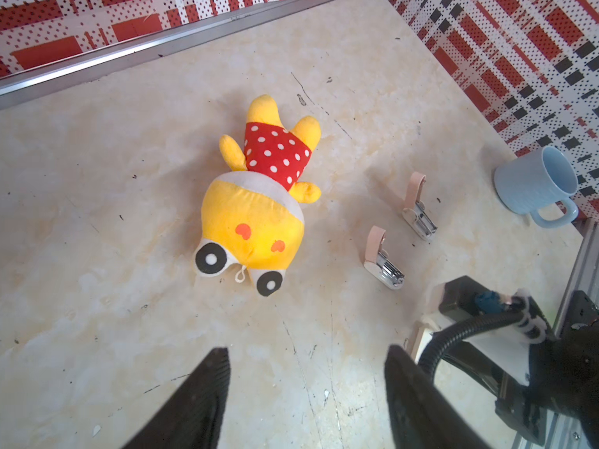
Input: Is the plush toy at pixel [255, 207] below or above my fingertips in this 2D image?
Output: The plush toy at pixel [255, 207] appears above the fingertips in the 2D image.
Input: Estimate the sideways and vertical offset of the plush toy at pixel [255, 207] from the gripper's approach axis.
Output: To center the plush toy at pixel [255, 207] on the tool axis, the gripper moves 48 mm left and 26 mm down.
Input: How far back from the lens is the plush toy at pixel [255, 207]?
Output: The camera is 263 mm from the plush toy at pixel [255, 207].
